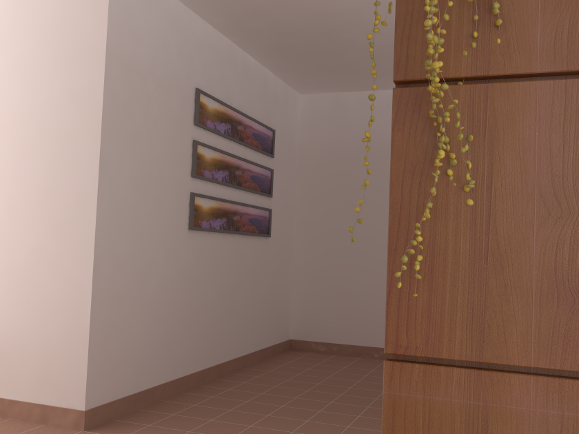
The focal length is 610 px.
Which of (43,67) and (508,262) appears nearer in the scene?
(508,262)

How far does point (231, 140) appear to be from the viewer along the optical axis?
460 cm

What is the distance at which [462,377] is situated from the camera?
842mm

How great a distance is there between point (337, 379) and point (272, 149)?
6.66 ft

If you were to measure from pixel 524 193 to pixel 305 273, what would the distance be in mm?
5105

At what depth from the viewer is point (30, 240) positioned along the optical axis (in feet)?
10.8

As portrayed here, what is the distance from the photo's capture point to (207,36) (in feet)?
13.9

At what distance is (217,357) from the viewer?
14.7 feet

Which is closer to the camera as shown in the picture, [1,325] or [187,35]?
[1,325]

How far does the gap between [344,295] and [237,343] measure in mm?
1359

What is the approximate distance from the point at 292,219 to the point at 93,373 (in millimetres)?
3040

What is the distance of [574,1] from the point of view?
825 millimetres

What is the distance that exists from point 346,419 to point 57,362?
5.27 feet

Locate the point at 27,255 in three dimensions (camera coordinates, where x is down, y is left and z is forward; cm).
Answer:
(21, 141, 329)

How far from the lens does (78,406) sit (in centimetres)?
311

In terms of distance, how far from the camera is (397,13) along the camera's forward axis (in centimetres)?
91

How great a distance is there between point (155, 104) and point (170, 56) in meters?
0.36

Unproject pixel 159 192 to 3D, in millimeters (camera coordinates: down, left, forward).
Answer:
(-148, 786, 3706)

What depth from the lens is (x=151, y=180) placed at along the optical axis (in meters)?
3.63

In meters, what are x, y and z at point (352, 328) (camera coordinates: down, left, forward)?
(1.04, -0.59, 5.70)

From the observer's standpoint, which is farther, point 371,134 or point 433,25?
point 371,134

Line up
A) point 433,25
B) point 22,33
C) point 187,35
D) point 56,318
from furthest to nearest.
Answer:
point 187,35, point 22,33, point 56,318, point 433,25

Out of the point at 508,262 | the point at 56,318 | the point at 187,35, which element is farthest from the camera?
the point at 187,35
